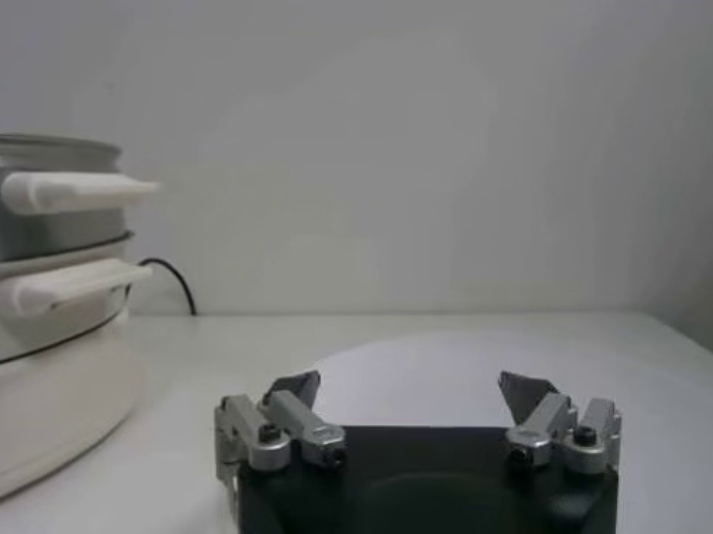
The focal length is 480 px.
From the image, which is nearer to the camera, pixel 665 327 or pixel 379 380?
pixel 379 380

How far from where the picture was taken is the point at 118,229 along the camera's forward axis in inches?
14.76

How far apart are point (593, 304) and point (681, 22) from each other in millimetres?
360

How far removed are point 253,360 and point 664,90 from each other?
1.925 ft

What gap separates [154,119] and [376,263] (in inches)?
14.15

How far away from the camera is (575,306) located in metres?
0.627

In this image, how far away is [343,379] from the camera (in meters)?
0.409

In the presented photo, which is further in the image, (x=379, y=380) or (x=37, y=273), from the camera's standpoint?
(x=379, y=380)

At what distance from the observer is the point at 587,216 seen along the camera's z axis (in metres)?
0.602

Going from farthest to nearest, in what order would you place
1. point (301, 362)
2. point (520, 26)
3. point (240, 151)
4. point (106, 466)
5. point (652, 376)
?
point (240, 151)
point (520, 26)
point (301, 362)
point (652, 376)
point (106, 466)

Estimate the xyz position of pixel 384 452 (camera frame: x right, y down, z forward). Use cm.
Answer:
(0.9, 5.8, 14.9)

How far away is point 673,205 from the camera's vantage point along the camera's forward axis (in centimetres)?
58.4

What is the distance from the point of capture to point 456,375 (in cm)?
43.2

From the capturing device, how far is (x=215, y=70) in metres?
0.636

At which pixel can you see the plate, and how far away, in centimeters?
[645, 414], 34.2 centimeters

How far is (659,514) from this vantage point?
24.8cm

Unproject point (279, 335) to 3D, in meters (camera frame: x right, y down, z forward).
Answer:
(-0.095, 0.086, 0.600)

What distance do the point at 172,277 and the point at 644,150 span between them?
65.9 centimetres
